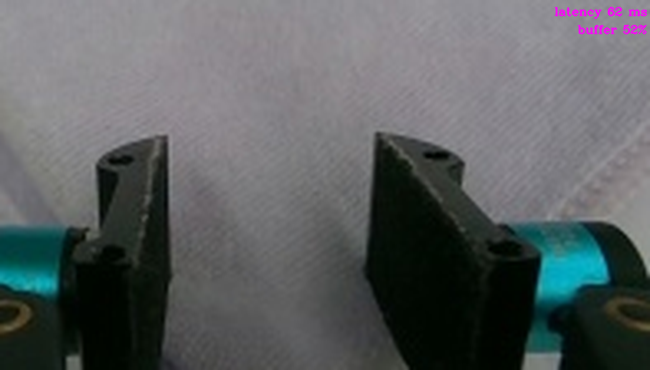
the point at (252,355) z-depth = 0.114 m.
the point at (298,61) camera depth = 0.137 m.
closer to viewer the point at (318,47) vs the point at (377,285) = The point at (377,285).
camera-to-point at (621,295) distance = 0.077 m.
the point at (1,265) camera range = 0.075 m.
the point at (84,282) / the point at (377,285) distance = 0.046 m.
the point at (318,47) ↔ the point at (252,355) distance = 0.059 m.
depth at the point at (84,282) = 0.067 m.
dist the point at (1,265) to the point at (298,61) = 0.077 m.
